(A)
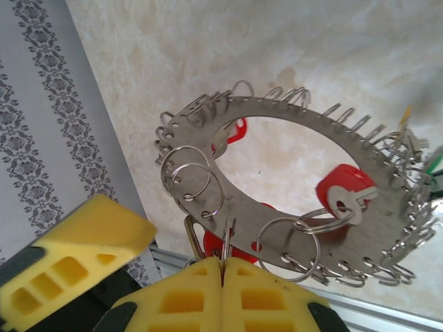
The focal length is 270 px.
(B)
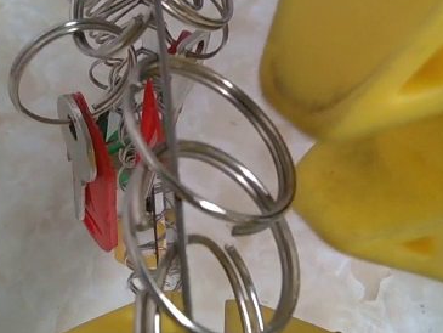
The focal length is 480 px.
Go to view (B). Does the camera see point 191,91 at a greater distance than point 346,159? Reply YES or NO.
YES
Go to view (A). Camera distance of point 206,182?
Maybe 11.1 centimeters.
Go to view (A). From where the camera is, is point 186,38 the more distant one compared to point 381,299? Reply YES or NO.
YES
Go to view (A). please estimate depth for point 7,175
59.7 centimeters, roughly.
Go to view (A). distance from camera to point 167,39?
Approximately 42.9 centimeters.
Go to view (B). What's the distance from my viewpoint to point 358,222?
Point 358,222 sits about 7.0 centimeters away.
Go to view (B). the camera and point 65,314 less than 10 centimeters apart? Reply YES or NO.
NO
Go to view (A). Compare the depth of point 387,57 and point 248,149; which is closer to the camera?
It looks like point 387,57 is nearer.
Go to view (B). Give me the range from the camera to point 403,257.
Roughly 7.4 centimeters.
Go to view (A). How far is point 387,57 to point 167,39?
My estimate is 32.1 centimeters.
